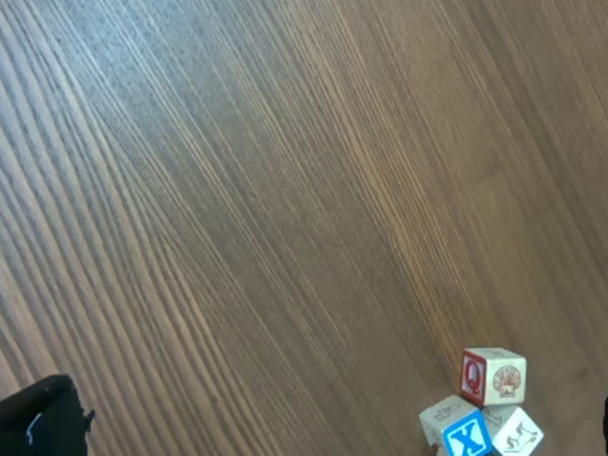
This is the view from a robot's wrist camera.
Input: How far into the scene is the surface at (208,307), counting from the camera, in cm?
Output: 32.7
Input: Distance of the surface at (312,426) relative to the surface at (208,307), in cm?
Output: 9.8
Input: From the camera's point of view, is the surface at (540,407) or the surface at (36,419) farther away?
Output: surface at (540,407)
